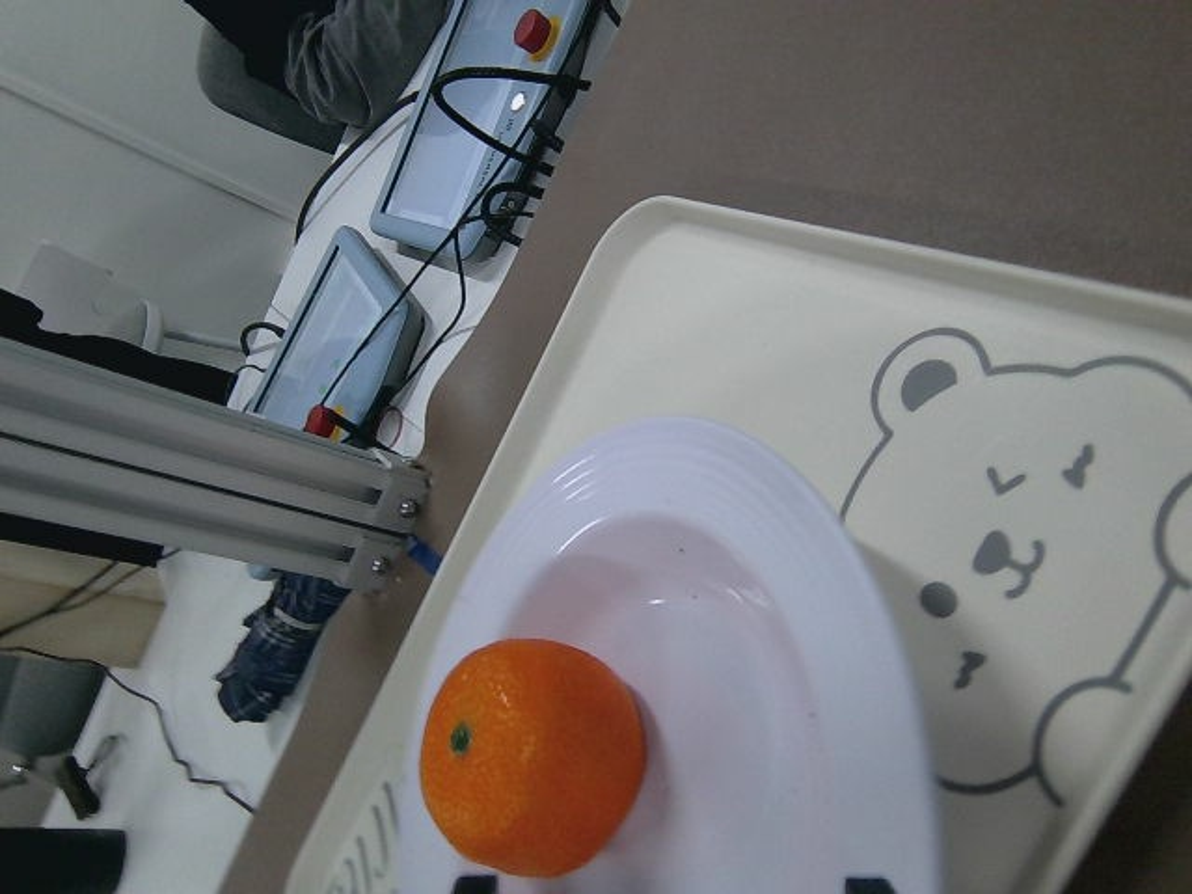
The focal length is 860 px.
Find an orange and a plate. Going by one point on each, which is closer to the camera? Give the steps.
Orange: at (531, 764), depth ≈ 21.0 cm
Plate: at (673, 550), depth ≈ 24.0 cm
Depths: 21.0 < 24.0
Closer to the camera: orange
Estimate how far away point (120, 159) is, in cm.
198.4
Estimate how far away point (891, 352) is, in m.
0.264
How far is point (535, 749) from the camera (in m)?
0.212
